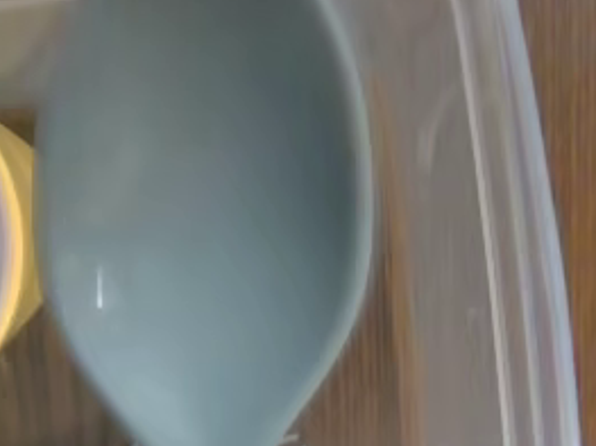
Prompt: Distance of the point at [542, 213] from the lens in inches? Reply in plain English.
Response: Depth: 8.8 inches.

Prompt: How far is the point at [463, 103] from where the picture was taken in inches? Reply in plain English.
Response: The point at [463, 103] sits about 8.7 inches away.

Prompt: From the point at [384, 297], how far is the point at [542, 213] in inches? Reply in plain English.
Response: About 2.0 inches apart.

